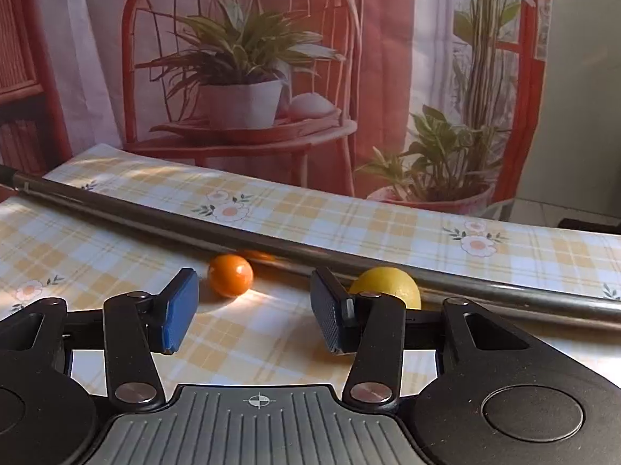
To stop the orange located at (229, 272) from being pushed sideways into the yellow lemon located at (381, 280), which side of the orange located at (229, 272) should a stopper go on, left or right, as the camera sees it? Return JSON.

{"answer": "right"}

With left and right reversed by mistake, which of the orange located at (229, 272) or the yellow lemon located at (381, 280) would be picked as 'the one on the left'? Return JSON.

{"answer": "the yellow lemon"}

